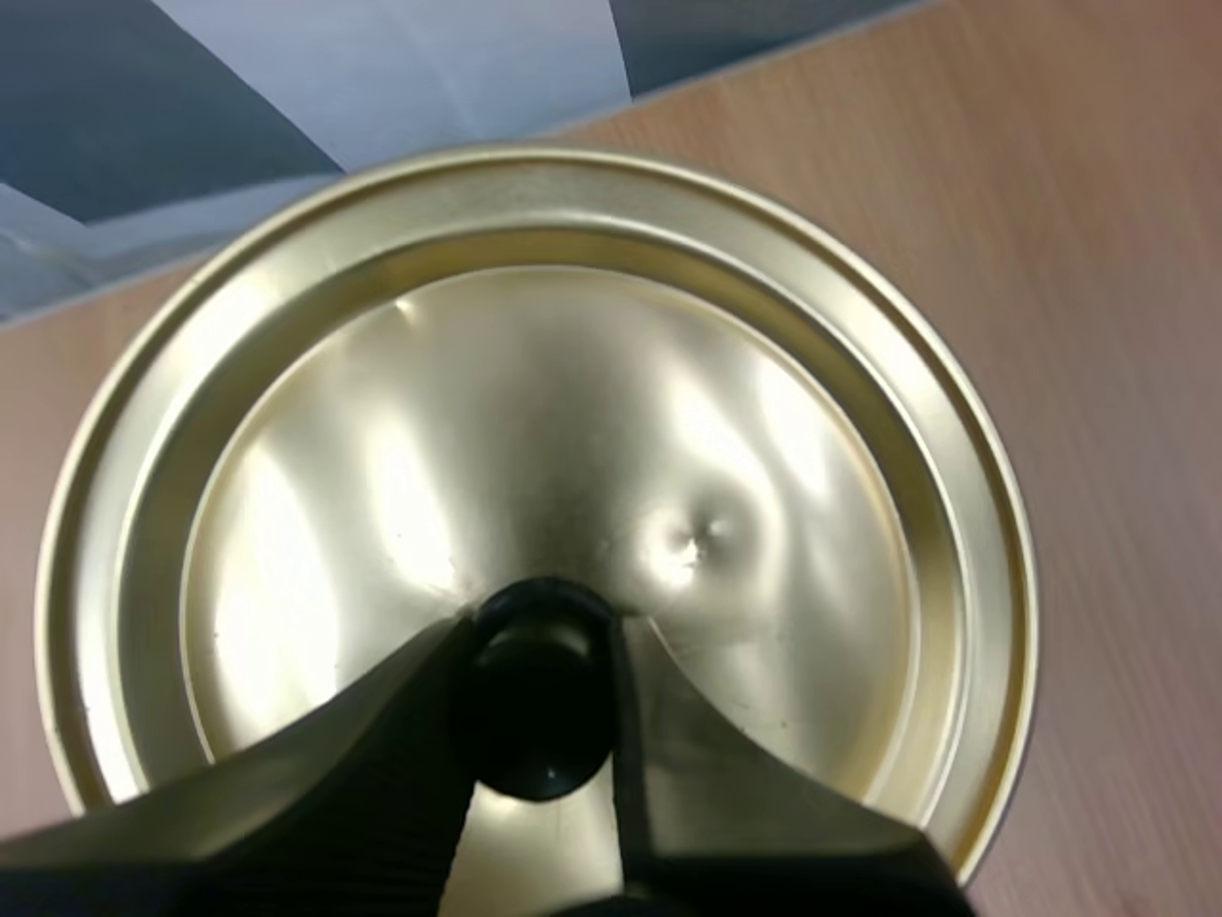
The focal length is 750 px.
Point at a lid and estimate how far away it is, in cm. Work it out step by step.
Position in the image: (489, 367)
Endpoints: (69, 457), (1028, 534)
Size in pixels = √((1028 - 69)² + (534 - 457)²) = 962 px
Actual size ≈ 18.4 cm
Distance = focal length · actual size / size in pixels = 750 · 18.4 / 962 = 14.3 cm
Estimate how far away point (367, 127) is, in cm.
34.3
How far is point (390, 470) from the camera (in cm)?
15.7
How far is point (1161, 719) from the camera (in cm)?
24.5
